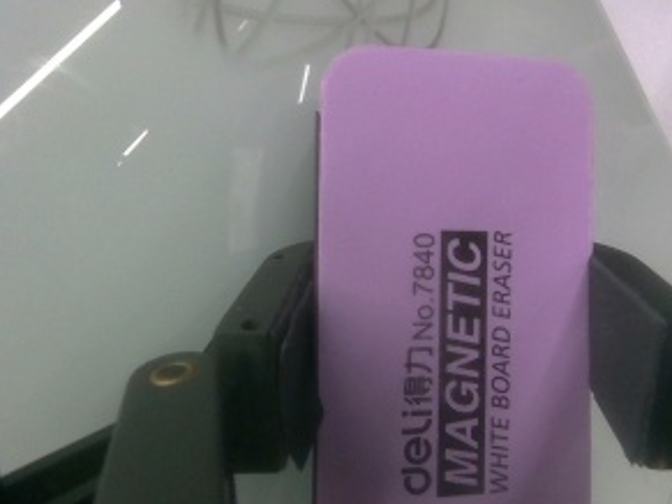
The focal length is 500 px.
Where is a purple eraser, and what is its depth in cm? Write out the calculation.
Location: (453, 445)
Edges: (317, 286), (585, 286)
Apparent span = 585 − 317 = 268 px
Physical span ≈ 4.3 cm
Depth = focal length × physical span ÷ apparent span = 500 × 4.3 ÷ 268 = 8.0 cm
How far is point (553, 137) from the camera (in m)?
0.08
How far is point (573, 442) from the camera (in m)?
0.08
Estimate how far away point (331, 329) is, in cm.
7.6
